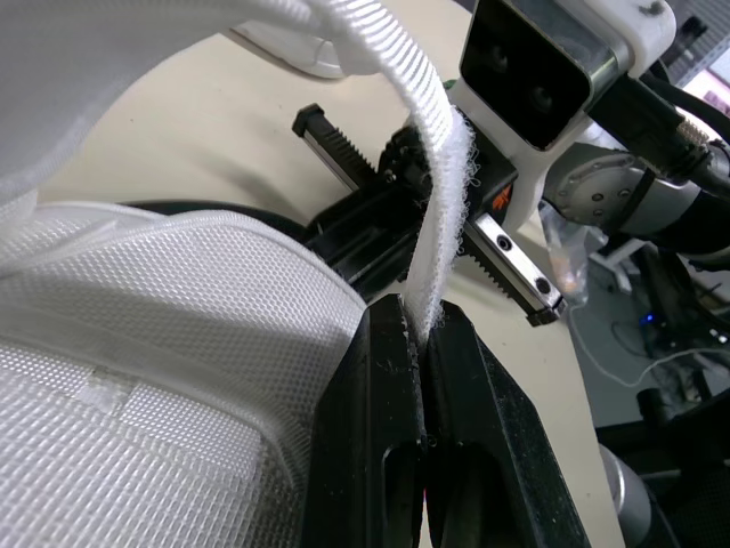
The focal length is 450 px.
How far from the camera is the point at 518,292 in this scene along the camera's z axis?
154 mm

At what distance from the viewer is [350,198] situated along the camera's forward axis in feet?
0.500

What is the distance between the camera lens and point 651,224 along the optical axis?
23.8 cm

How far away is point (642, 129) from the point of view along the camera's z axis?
119 millimetres

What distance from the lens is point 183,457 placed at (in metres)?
0.076

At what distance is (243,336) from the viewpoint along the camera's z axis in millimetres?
93

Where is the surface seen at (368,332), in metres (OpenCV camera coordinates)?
(0.001, 0.009, 0.071)

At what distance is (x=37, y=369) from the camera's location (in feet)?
0.257

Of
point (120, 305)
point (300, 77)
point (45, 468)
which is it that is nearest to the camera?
point (45, 468)

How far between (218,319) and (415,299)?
0.042m

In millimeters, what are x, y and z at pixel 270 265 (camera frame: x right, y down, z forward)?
(-22, -3, 107)

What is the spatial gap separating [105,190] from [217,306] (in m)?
0.106

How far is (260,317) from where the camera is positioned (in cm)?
9.6

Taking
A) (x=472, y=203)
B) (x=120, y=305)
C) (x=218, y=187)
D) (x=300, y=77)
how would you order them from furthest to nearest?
(x=300, y=77), (x=218, y=187), (x=472, y=203), (x=120, y=305)

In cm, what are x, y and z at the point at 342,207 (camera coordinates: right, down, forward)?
(-0.7, -2.3, 14.9)

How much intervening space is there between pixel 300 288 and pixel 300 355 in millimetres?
19

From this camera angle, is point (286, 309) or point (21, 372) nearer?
point (21, 372)

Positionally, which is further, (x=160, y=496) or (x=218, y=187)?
(x=218, y=187)

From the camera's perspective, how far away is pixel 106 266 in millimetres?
91

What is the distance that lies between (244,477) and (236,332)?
2.8cm

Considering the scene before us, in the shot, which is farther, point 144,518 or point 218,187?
point 218,187

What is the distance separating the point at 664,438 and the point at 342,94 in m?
0.502

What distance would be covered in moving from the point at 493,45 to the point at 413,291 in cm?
8.6
